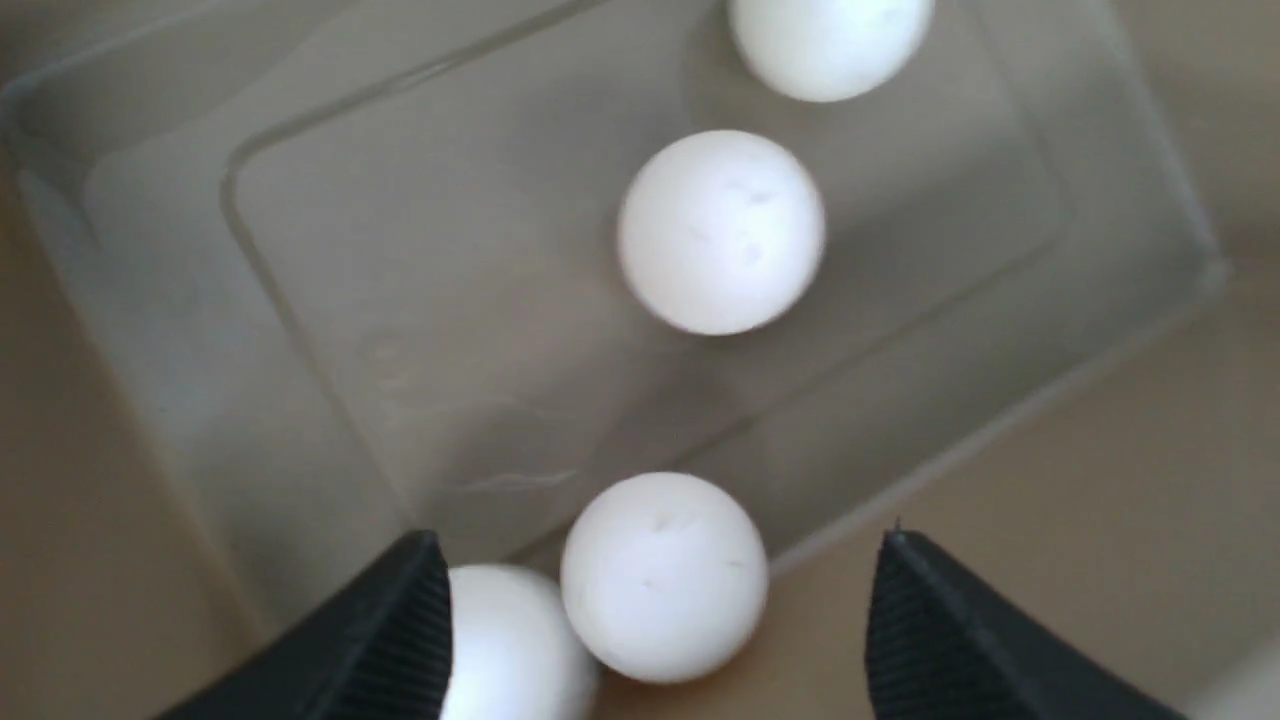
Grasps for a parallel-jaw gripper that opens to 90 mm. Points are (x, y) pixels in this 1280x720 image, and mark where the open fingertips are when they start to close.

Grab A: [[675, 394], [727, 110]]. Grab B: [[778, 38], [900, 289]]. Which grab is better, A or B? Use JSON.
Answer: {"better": "A", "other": "misses"}

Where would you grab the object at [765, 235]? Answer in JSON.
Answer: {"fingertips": [[622, 119], [763, 373]]}

